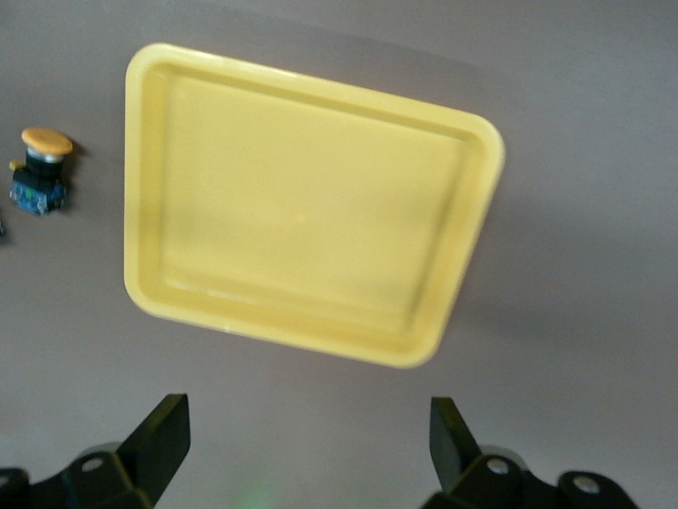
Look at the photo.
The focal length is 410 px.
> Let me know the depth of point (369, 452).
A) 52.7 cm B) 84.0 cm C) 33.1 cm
A
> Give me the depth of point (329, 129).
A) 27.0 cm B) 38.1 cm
B
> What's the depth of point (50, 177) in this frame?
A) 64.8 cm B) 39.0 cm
B
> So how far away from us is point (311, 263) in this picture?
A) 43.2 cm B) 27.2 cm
A
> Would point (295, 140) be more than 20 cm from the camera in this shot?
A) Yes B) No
A
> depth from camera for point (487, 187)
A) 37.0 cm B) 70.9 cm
A
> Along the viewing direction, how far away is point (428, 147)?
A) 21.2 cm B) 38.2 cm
B
